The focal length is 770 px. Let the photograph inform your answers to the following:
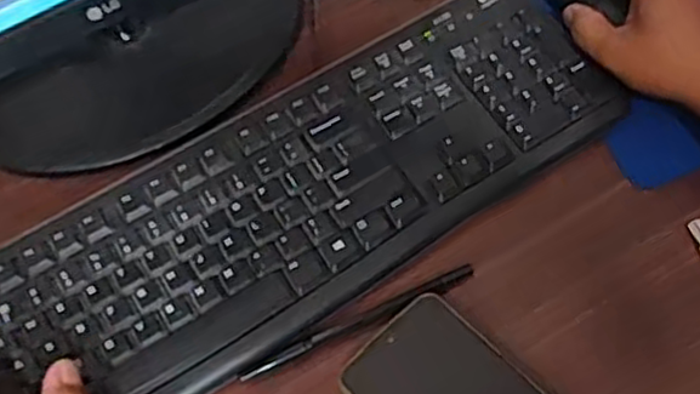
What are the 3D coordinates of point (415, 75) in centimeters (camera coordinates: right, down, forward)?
(4.6, -8.1, 52.7)

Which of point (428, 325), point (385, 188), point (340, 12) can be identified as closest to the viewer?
point (428, 325)

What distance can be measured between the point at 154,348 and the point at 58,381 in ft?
0.176

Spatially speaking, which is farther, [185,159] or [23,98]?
[23,98]

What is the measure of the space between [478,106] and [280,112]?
0.131m

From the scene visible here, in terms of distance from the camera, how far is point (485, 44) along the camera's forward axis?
528 millimetres

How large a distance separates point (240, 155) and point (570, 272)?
225 millimetres

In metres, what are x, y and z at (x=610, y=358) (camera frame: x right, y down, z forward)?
(0.150, 0.093, 0.422)

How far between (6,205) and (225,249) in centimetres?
19.2

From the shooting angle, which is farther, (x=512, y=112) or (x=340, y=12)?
(x=340, y=12)

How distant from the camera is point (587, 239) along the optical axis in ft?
1.527

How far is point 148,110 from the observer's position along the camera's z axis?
0.617 metres

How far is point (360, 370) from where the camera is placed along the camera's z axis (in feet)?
1.438

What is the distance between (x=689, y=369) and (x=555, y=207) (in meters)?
0.131

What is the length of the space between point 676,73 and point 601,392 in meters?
0.196

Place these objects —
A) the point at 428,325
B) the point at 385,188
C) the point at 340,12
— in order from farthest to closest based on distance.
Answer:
1. the point at 340,12
2. the point at 385,188
3. the point at 428,325

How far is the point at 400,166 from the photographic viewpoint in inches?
19.52

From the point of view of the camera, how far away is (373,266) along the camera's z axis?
469mm

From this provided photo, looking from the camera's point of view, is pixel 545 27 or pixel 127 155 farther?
pixel 127 155

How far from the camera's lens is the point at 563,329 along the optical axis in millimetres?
438

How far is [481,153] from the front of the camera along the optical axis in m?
0.488

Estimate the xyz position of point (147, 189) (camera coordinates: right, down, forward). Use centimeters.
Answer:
(-12.3, -0.3, 52.4)

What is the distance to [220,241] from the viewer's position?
496mm
